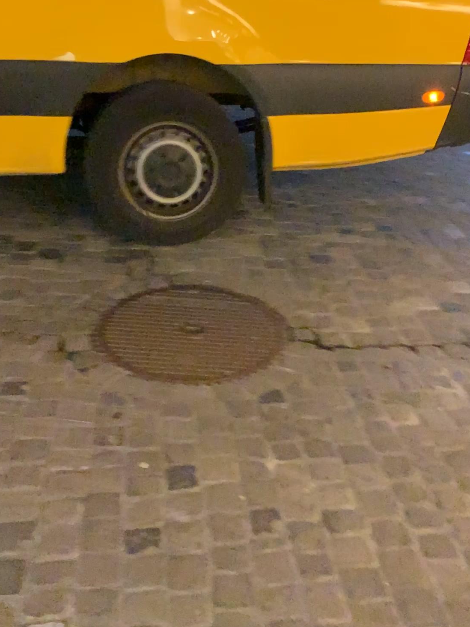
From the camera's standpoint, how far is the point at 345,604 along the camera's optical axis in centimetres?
147

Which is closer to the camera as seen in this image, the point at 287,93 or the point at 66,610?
the point at 66,610

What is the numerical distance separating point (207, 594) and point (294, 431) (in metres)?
0.65

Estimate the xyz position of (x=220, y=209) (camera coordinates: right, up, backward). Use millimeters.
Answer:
(-67, 483, -3188)

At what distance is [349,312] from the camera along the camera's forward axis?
2719 millimetres

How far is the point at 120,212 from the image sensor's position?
10.6 ft

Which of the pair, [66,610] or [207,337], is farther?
[207,337]

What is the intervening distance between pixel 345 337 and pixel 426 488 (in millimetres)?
833

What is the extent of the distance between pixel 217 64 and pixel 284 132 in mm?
478

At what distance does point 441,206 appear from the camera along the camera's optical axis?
378 centimetres

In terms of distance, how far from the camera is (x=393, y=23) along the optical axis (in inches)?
114

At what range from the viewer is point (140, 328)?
100 inches

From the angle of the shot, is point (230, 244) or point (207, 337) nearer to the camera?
point (207, 337)

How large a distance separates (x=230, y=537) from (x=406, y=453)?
0.61 meters

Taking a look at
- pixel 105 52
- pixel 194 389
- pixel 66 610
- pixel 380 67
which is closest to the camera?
pixel 66 610

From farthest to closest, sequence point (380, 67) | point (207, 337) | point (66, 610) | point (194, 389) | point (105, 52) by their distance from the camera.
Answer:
point (380, 67)
point (105, 52)
point (207, 337)
point (194, 389)
point (66, 610)

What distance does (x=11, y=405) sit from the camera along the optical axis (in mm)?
2074

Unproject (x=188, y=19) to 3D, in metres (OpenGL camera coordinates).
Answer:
(-0.18, 1.14, -2.69)

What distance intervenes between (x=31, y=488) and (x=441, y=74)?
2503 millimetres

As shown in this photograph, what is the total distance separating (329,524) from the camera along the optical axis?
1.68 metres

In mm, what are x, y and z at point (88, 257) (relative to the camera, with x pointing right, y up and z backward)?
(-645, 246, -3036)

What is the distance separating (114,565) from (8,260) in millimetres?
1761

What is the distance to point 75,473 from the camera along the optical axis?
1.82 m
